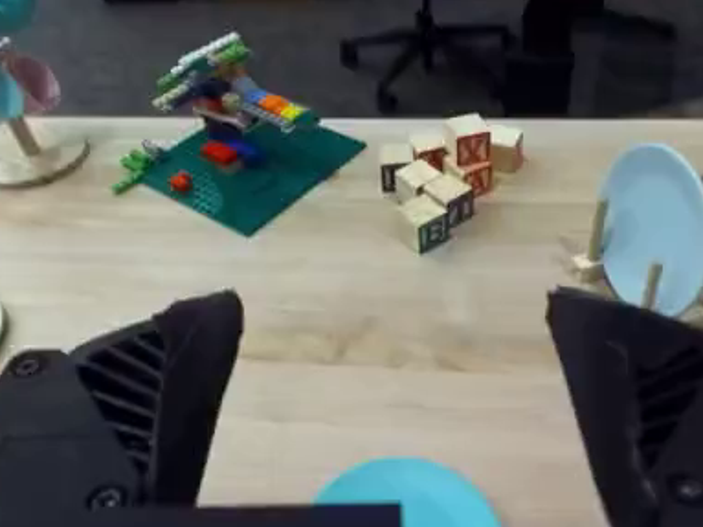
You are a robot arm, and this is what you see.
1. Is a pale blue round plastic plate visible? True or false?
True.
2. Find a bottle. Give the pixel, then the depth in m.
I don't see any bottle in this image.
